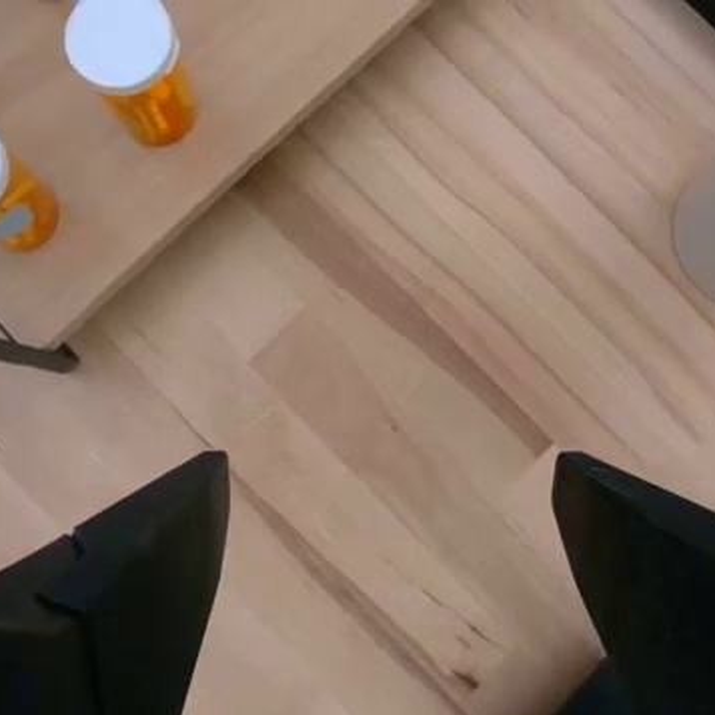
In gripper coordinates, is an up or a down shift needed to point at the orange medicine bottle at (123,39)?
For pointing at the orange medicine bottle at (123,39), the required vertical shift in the gripper frame is up.

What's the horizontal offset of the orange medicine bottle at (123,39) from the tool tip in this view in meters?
The sideways correction needed to align the end effector with the orange medicine bottle at (123,39) is 0.100 m left.

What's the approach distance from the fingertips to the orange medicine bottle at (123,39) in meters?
The axial distance from the jaws to the orange medicine bottle at (123,39) is 0.204 m.

